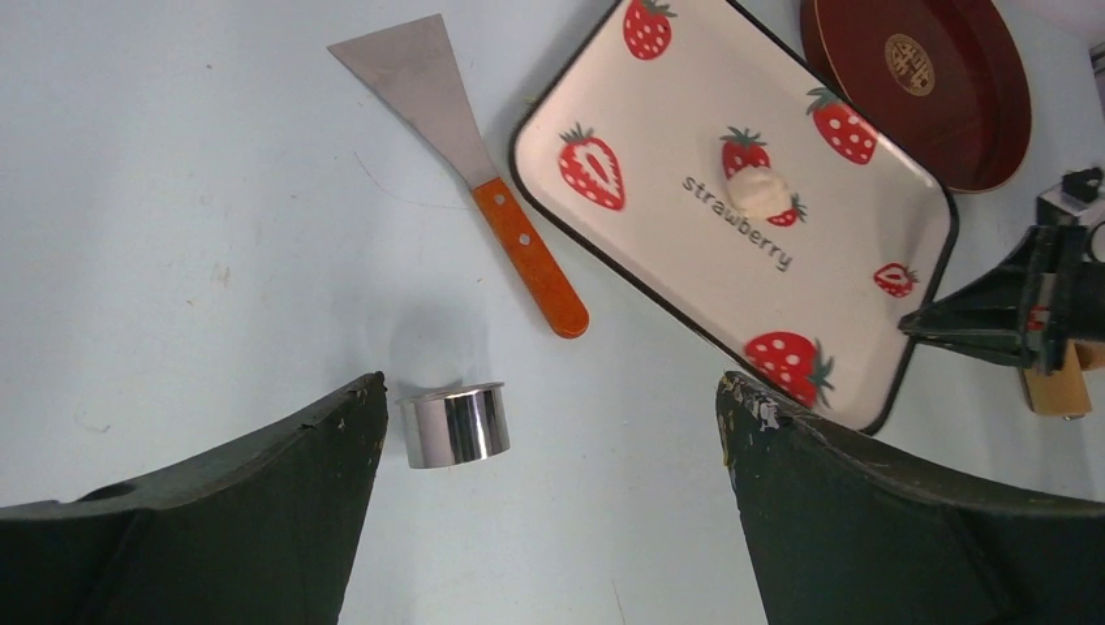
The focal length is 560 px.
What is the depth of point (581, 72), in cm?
42.3
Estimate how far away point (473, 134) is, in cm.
37.8
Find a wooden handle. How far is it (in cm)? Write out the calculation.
Location: (530, 257)
Opposite edges: (485, 184), (579, 335)
Apparent size = sqrt((579 - 485)^2 + (335 - 184)^2) = 178 px
Actual size ≈ 11.5 cm
Distance from the camera = focal length * actual size / apparent size = 560 * 11.5 / 178 = 36.2 cm
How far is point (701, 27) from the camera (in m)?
0.481
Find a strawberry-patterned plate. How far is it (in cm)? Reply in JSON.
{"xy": [684, 100], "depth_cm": 45.6}
